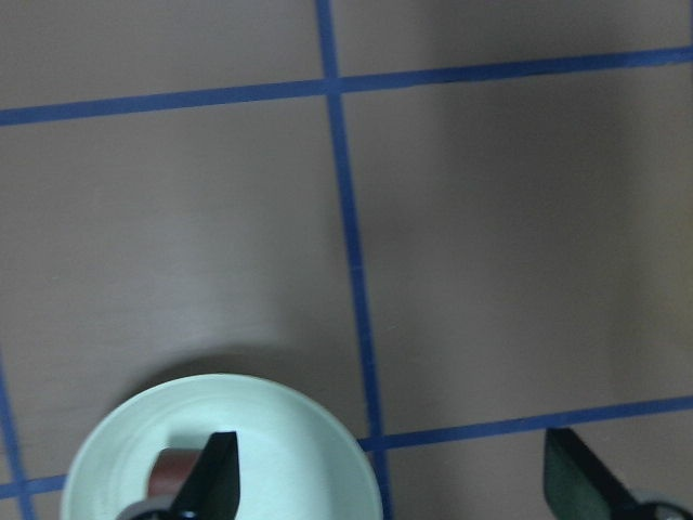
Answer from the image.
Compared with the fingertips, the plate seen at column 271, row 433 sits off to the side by 0.065 m to the left.
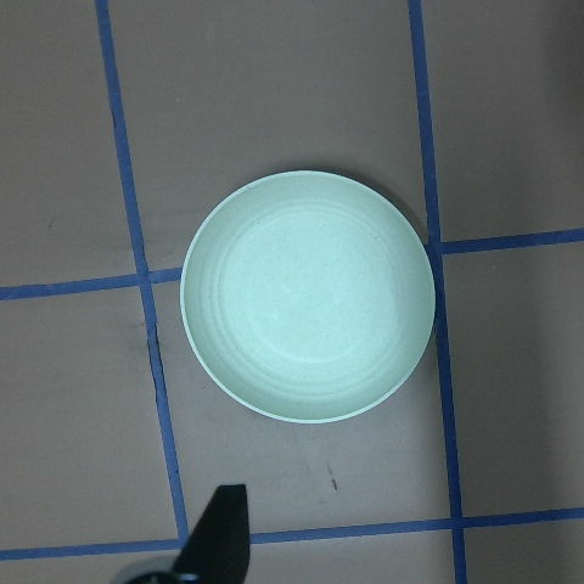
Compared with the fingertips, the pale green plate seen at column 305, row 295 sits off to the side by 0.068 m to the left.
